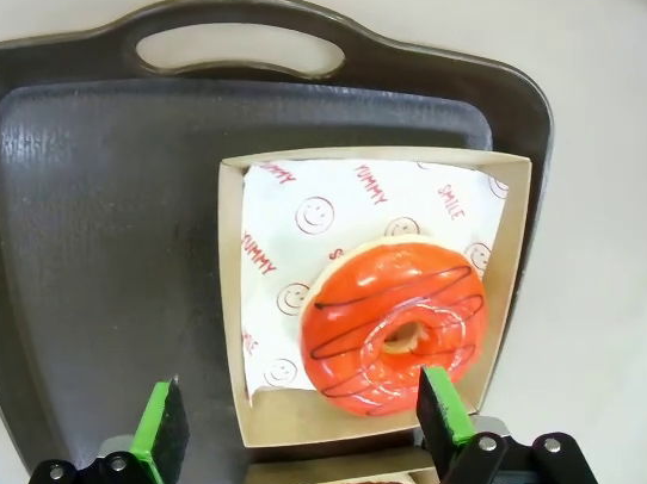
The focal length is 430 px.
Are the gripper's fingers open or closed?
The gripper is open.
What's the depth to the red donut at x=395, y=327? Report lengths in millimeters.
179 millimeters
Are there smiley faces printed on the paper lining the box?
Yes, there are.
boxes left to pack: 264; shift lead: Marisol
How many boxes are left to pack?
264 boxes
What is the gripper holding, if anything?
Nothing
